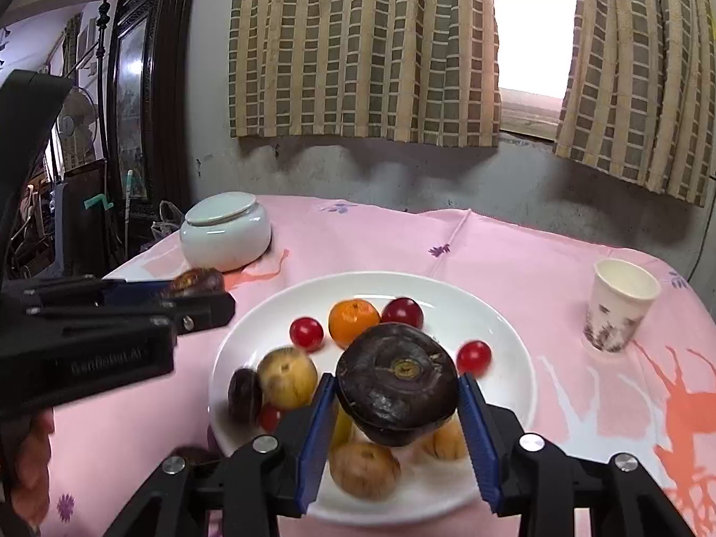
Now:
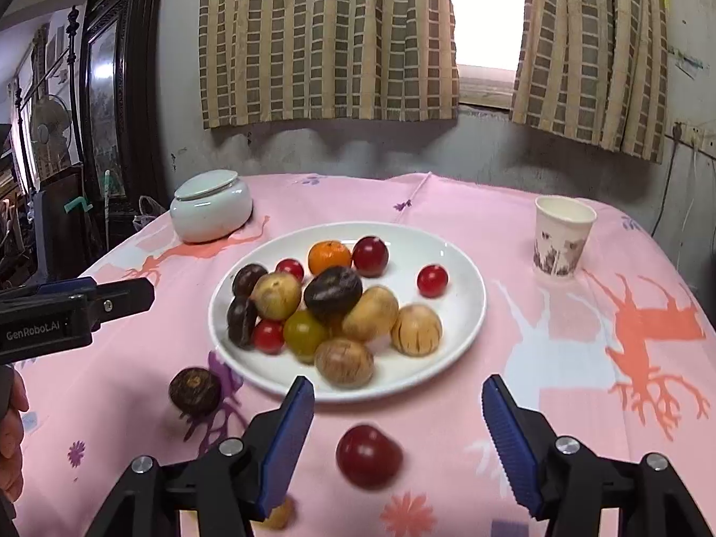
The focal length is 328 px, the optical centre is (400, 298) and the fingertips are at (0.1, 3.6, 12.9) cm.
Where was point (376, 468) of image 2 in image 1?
out of view
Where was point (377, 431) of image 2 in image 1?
out of view
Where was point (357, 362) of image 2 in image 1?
[381, 478]
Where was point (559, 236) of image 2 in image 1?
[619, 311]
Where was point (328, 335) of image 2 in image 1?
[348, 436]
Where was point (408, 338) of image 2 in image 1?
[445, 444]
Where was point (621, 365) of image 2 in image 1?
[668, 467]
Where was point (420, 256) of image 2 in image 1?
[460, 323]
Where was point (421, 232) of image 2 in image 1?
[463, 293]
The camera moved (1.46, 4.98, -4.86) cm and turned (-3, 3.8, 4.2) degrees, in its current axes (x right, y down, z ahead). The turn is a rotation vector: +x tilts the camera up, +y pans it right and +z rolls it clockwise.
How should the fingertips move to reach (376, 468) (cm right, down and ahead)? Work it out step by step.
Same point in image 1: out of view, so can't triangulate
Depth by eye ≈ 16.5 cm
Right of the camera ≈ -1.3 cm
Down from the camera ≈ 9.4 cm
Offset = (right, down, depth) - fingertips = (-1.3, 9.4, 16.5) - (0.1, 3.6, 12.9) = (-1.4, 5.8, 3.6) cm
If I closed now, would that point be between the fingertips? no
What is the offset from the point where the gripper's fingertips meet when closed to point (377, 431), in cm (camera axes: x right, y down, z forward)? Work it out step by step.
Same point in image 1: out of view, so can't triangulate
Depth by eye ≈ 18.0 cm
Right of the camera ≈ -1.3 cm
Down from the camera ≈ 7.7 cm
Offset = (right, down, depth) - fingertips = (-1.3, 7.7, 18.0) - (0.1, 3.6, 12.9) = (-1.4, 4.1, 5.1) cm
If I closed now, would that point be between the fingertips? no
